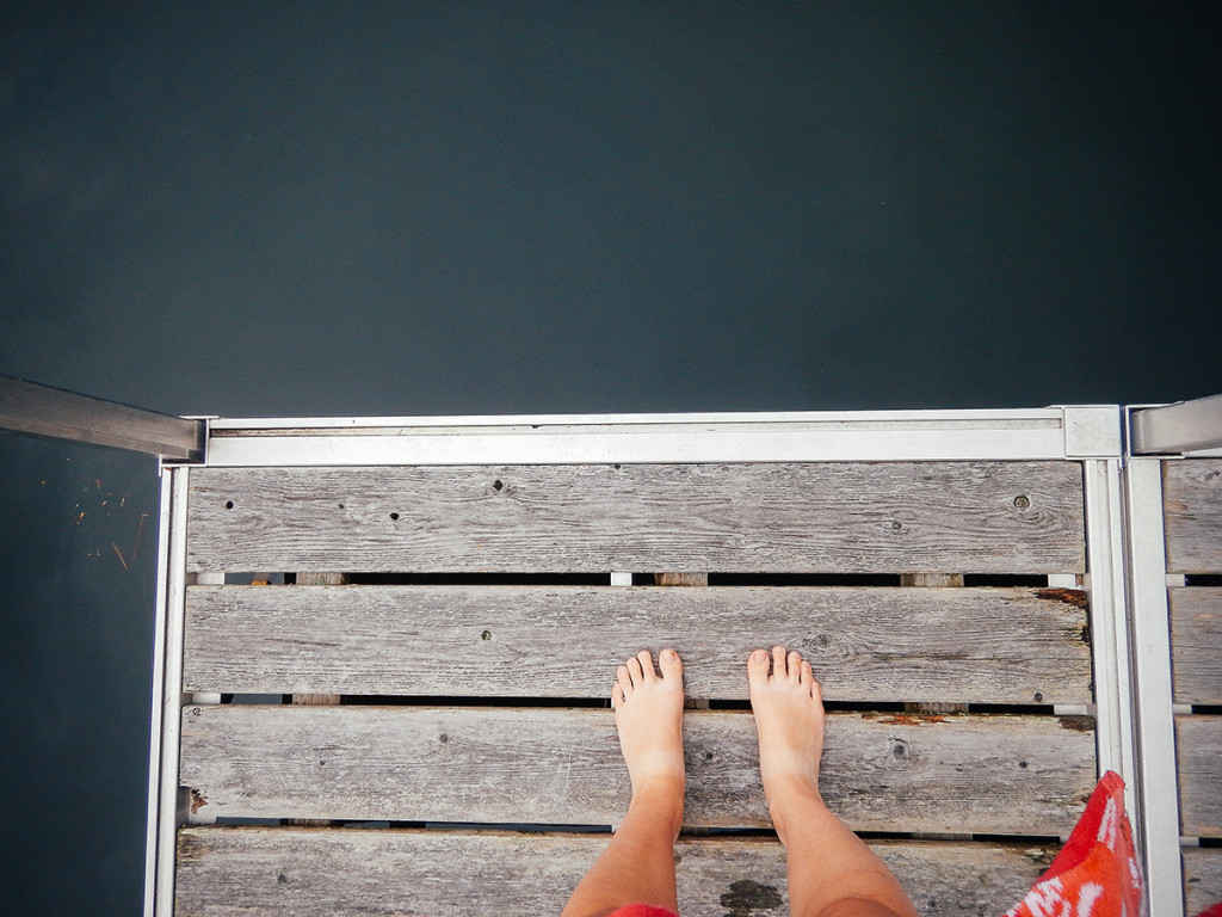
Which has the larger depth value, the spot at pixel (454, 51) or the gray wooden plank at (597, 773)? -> the spot at pixel (454, 51)
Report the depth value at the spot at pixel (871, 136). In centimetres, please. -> 117.7 centimetres
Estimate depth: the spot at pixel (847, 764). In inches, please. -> 36.9 inches
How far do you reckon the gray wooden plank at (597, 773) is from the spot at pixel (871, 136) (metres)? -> 1.032 metres
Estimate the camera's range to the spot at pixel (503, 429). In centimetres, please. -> 97.3 centimetres
